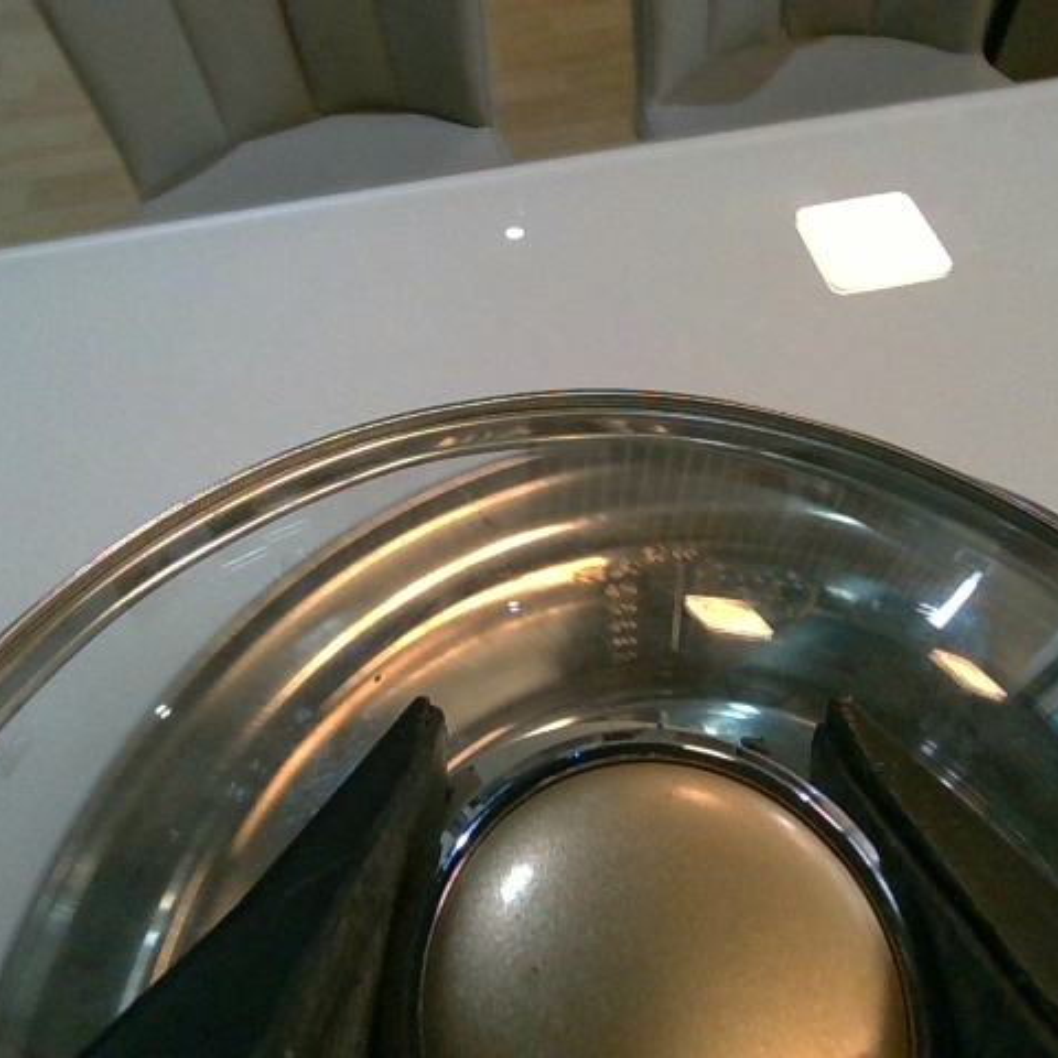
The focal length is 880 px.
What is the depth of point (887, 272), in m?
0.441
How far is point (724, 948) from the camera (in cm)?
7.3
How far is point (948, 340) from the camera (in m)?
0.411
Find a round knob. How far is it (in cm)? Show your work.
Pixel: (664, 937)
Opposite edges: (441, 909), (873, 909)
Span in pixels = 873 − 441 = 432 px
Physical span ≈ 3.8 cm
Depth = focal length × physical span ÷ span in pixels = 880 × 3.8 ÷ 432 = 7.7 cm
